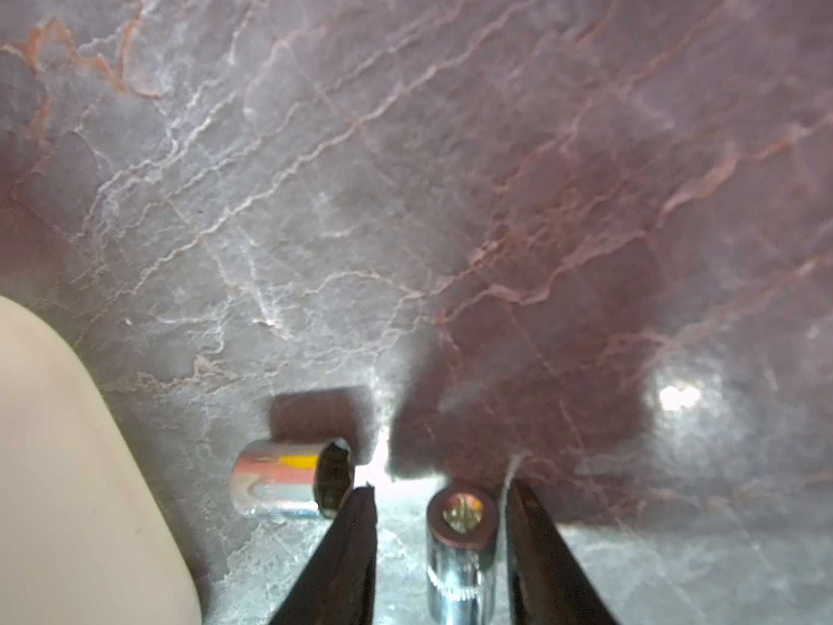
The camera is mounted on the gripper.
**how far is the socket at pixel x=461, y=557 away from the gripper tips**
1 cm

